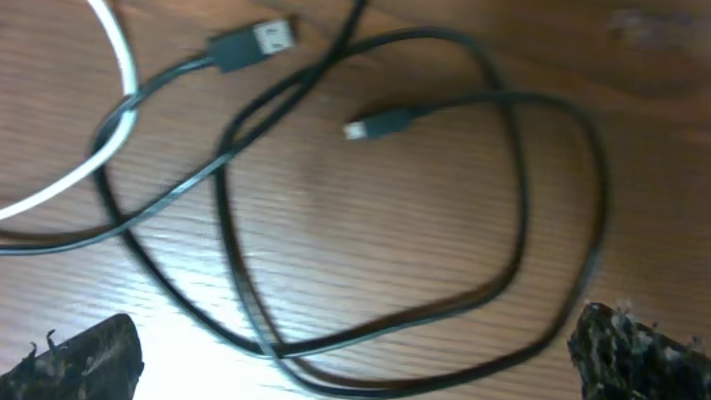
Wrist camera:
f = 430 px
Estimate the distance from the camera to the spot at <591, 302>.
Approx. 0.21 metres.
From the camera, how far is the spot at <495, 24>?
Approx. 0.19 metres.
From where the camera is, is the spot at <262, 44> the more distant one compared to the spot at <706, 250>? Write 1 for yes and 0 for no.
0
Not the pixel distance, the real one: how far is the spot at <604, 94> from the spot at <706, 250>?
Approx. 0.09 metres.
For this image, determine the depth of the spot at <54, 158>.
Approx. 0.18 metres.
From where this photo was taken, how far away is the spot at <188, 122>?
Approx. 0.19 metres.
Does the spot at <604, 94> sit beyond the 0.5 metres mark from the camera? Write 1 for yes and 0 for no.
0
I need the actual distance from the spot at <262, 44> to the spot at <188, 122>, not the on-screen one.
Approx. 0.05 metres.
